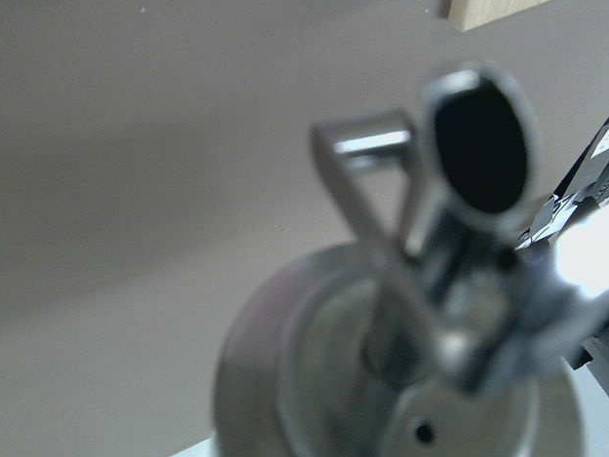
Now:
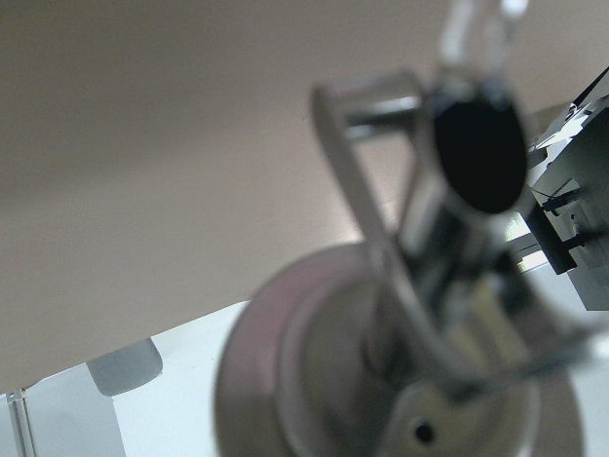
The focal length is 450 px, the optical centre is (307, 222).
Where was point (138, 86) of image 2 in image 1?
[116, 211]
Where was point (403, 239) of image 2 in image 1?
moved
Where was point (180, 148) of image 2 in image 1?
[162, 265]
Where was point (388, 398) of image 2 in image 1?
moved
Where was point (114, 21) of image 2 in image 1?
[89, 157]
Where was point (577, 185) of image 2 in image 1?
hidden
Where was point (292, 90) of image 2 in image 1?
[267, 204]
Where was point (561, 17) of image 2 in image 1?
hidden
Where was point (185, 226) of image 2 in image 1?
[174, 342]
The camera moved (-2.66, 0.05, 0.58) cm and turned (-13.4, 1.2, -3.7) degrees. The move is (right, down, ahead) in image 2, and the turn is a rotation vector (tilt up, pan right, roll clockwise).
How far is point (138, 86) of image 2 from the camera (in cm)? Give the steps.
Match in image 1: (116, 211)
Lens distortion: small
Without the rotation = (116, 211) rotated by (13.4, -1.2, 3.7) degrees = (102, 89)
Shift in x = 102 - 138 = -36 px
Pixels from centre = 102 - 307 = -205 px
Depth = (focal length × move right - pixels from centre × move ahead) / shift = (450 × (-2.66) - (-205) × 0.58) / (-36) = (-1197 - (-118.9)) / (-36) = -1078.1 / (-36) = 29.9 cm
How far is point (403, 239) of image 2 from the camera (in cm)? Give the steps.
Match in image 1: it moved, so can't triangulate
Estimated depth ≈ 15.0 cm
